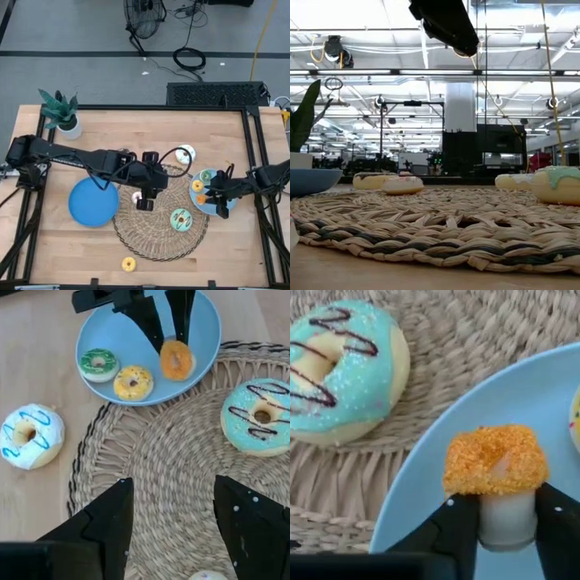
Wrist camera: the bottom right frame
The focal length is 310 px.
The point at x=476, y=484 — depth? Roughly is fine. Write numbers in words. Nine centimetres
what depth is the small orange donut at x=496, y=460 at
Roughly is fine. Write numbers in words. Ten centimetres
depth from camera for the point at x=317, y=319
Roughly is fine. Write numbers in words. Seventeen centimetres
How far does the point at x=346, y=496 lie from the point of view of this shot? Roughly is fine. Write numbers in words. Sixteen centimetres
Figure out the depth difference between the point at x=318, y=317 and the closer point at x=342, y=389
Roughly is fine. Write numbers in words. Three centimetres
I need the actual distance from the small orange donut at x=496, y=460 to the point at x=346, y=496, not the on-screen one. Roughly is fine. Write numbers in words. Nine centimetres
